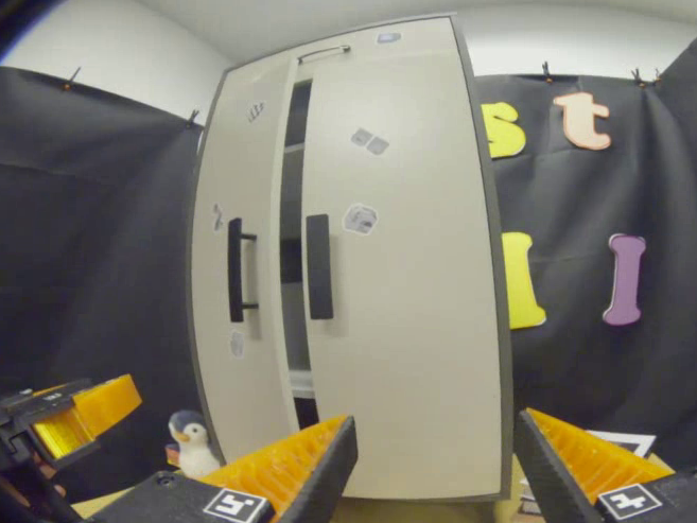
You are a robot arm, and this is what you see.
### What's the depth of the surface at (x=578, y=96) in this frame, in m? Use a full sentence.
In camera coordinates, the surface at (x=578, y=96) has a depth of 0.815 metres.

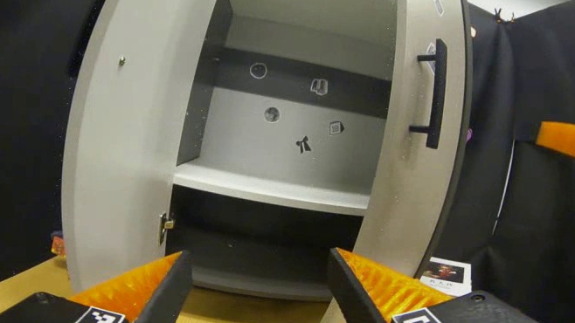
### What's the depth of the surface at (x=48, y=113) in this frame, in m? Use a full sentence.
In camera coordinates, the surface at (x=48, y=113) has a depth of 0.621 metres.

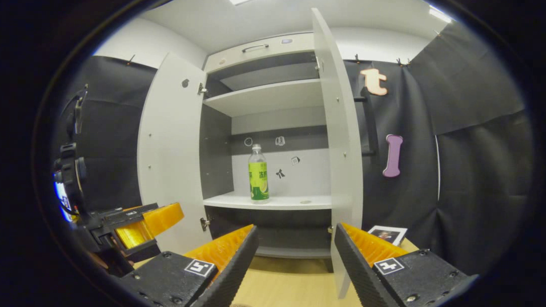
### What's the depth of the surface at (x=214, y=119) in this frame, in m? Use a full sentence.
In camera coordinates, the surface at (x=214, y=119) has a depth of 0.676 metres.

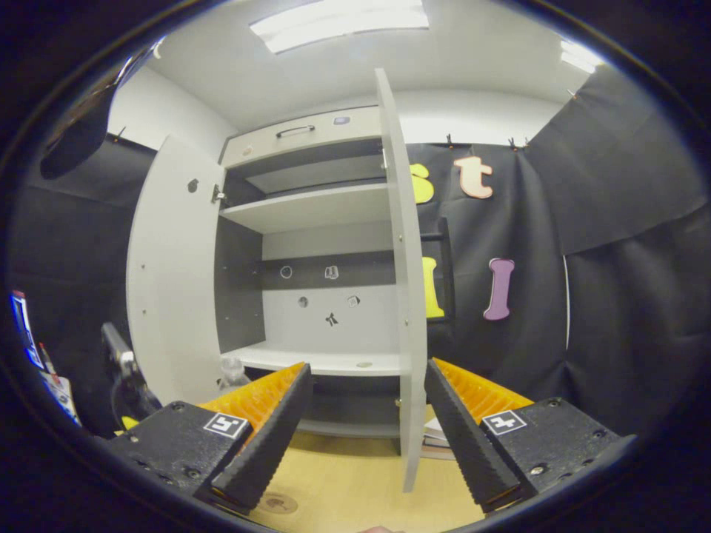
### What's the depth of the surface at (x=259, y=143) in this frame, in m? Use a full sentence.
In camera coordinates, the surface at (x=259, y=143) has a depth of 0.559 metres.

